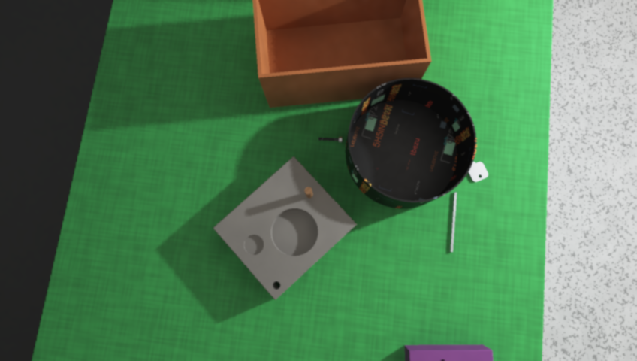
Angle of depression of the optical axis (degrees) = 80
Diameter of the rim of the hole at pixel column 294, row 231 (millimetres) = 47
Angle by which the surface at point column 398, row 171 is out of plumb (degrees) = 90
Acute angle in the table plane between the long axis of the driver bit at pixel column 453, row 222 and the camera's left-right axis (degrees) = 83
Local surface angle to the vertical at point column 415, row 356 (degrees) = 90
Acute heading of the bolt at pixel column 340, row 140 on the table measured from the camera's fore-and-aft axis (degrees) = 82
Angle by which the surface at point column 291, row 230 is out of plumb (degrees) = 90
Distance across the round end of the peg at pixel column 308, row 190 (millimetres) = 7
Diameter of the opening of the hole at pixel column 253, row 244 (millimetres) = 20
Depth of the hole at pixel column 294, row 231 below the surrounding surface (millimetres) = 11
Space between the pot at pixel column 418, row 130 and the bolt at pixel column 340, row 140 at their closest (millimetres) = 4
